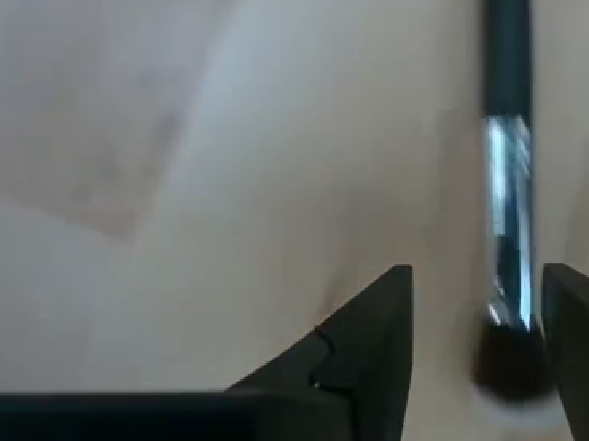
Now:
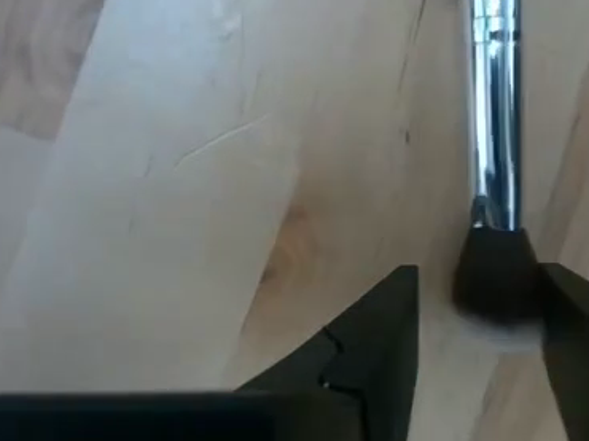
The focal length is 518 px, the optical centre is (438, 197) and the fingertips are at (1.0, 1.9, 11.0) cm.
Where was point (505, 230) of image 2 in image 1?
[522, 329]
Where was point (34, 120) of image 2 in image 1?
[117, 226]
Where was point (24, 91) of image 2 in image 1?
[109, 204]
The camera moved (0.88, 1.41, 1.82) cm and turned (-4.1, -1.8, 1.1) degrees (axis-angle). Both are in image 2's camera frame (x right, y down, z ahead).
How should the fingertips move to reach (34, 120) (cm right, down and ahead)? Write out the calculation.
Same point in image 1: (117, 226)
Lens distortion: small
With the camera's turn undone = (117, 226) rotated by (4.1, 1.8, -1.1) degrees = (140, 195)
Disparity in x = 140 − 34 = 106 px
Pixels from centre = 140 − 438 = -298 px
Depth = (focal length × move right − pixels from centre × move ahead) / disparity = (518 × 0.88 − (-298) × 1.82) / 106 = (455.84 − (-542.36)) / 106 = 998.2 / 106 = 9.4 cm
Right of the camera ≈ -7.5 cm
Down from the camera ≈ -1.4 cm
From the fingertips = (right, down, depth) − fingertips = (-7.5, -1.4, 9.4) − (1.0, 1.9, 11.0) = (-8.5, -3.3, -1.6) cm
Between the fingers? no
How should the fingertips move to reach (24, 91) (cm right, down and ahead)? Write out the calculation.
Same point in image 1: (109, 204)
Lens distortion: small
With the camera's turn undone = (109, 204) rotated by (4.1, 1.8, -1.1) degrees = (131, 173)
Disparity in x = 131 − 24 = 107 px
Pixels from centre = 131 − 438 = -307 px
Depth = (focal length × move right − pixels from centre × move ahead) / disparity = (518 × 0.88 − (-307) × 1.82) / 107 = (455.84 − (-558.74)) / 107 = 1014.58 / 107 = 9.5 cm
Right of the camera = (x − centre x) × depth / focal length = (24 − 438) × 9.5 / 518 = -7.6 cm
Down from the camera = (y − centre y) × depth / focal length = (91 − 197) × 9.5 / 518 = -1.9 cm
From the fingertips = (right, down, depth) − fingertips = (-7.6, -1.9, 9.5) − (1.0, 1.9, 11.0) = (-8.6, -3.8, -1.5) cm
Between the fingers? no
